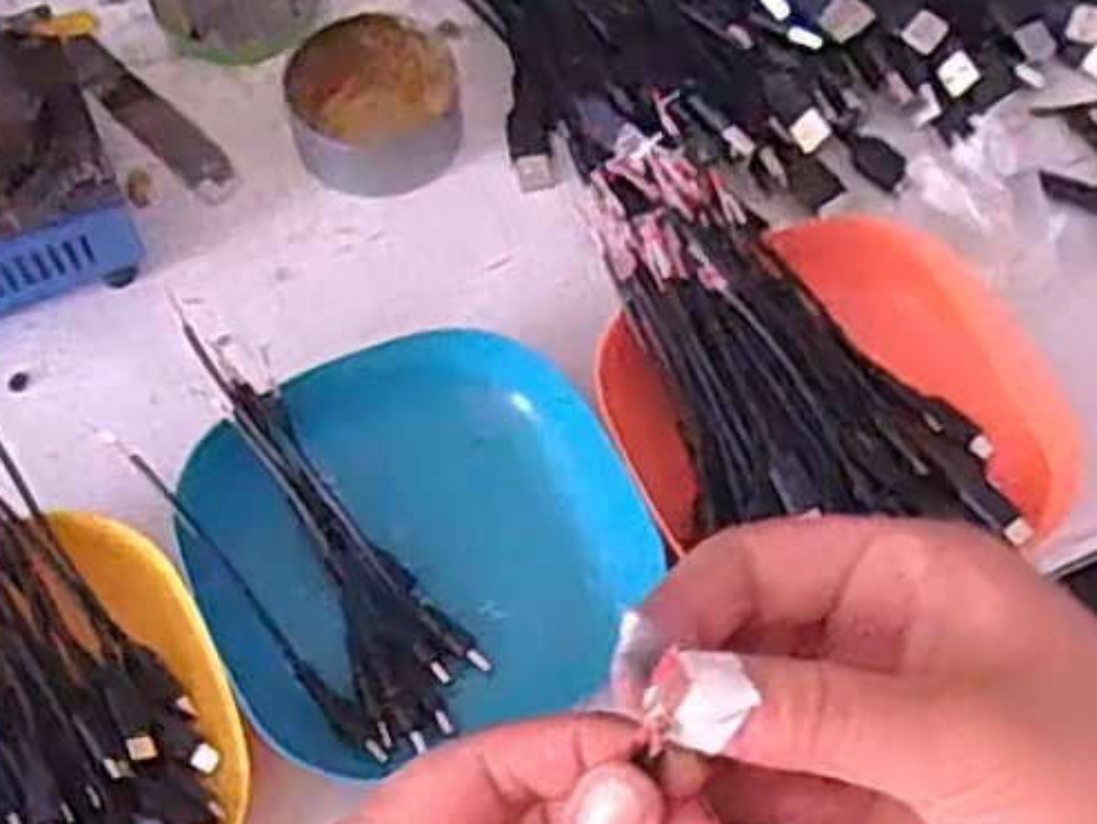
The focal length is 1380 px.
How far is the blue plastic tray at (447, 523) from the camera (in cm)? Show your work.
Edge pixels: (177, 548), (663, 548)
True size ≈ 15.8 cm
Size in the image = 663 - 177 = 486 px
Depth = focal length × true size / size in the image = 1380 × 15.8 / 486 = 44.9 cm
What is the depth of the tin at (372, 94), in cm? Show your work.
Edge pixels: (372, 12), (372, 197)
True size ≈ 6.8 cm
Size in the image = 197 - 12 = 185 px
Depth = focal length × true size / size in the image = 1380 × 6.8 / 185 = 50.7 cm
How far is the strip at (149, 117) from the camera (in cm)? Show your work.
Edge pixels: (64, 39), (231, 187)
True size ≈ 8.6 cm
Size in the image = √((231 - 64)² + (187 - 39)²) = 223 px
Depth = focal length × true size / size in the image = 1380 × 8.6 / 223 = 53.2 cm
